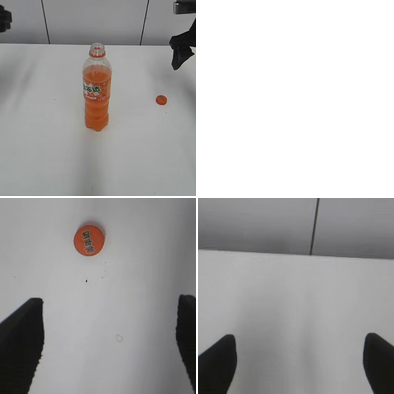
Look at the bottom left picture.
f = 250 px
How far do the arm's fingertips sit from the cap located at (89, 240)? 128 millimeters
